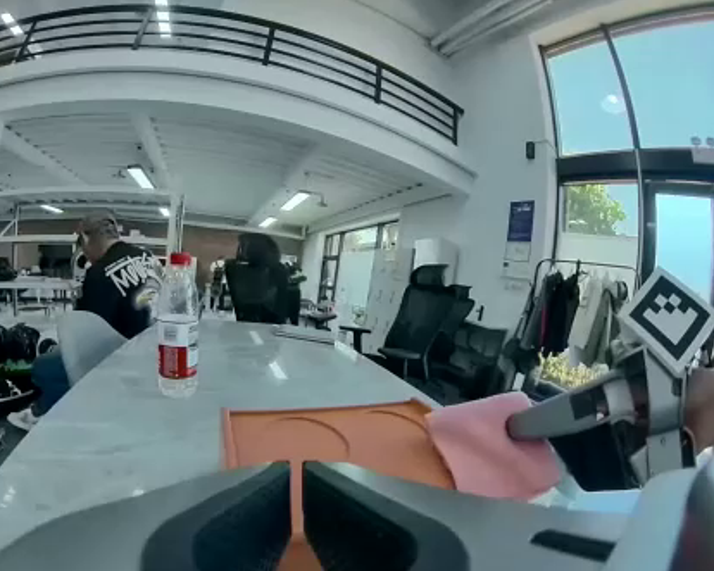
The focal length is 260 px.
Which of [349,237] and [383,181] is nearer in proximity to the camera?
[383,181]

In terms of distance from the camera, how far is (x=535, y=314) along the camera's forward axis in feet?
7.641

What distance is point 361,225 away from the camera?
5.115 m

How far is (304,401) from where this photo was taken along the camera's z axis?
410mm

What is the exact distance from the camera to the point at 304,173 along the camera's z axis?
3849 mm

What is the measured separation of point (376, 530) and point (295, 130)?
2.860 metres

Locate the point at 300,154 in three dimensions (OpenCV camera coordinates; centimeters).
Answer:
(-65.4, -171.8, 325.5)

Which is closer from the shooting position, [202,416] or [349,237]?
[202,416]

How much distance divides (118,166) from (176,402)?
4573 mm

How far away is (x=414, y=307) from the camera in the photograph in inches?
69.69

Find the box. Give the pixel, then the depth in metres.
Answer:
(337,437), 0.218 metres

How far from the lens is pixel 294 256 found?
559.6 centimetres

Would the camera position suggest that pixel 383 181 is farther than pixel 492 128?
Yes

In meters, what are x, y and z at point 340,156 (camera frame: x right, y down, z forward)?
(-0.161, -1.698, 3.372)

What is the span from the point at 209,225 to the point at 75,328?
16.910ft

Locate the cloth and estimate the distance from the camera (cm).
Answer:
(485, 444), 20.7 cm

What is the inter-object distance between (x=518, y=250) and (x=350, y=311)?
9.903ft

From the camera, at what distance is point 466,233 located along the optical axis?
3420 millimetres

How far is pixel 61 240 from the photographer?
135.9cm
